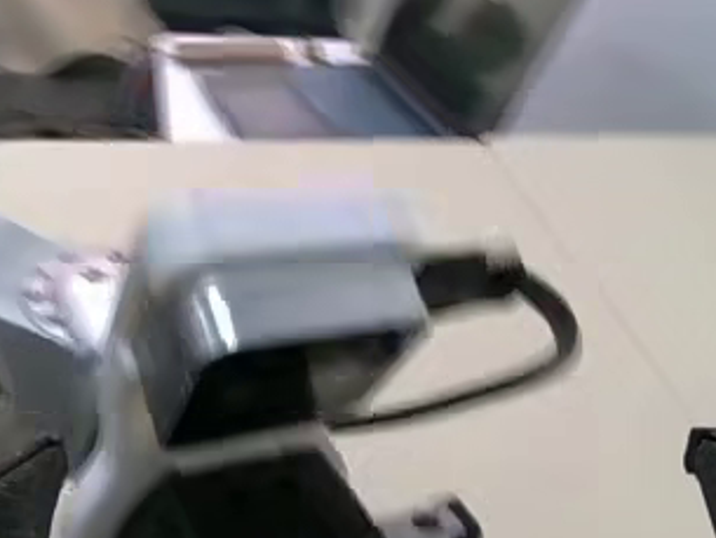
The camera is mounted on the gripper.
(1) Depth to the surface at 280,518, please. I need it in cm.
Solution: About 16.9 centimetres
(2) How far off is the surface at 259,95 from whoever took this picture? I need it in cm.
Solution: About 108.4 centimetres
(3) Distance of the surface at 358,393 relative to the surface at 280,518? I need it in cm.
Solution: About 2.9 centimetres
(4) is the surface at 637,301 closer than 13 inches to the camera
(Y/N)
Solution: N
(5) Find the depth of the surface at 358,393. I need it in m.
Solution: About 0.182 metres
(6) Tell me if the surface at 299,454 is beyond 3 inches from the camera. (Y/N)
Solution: Y
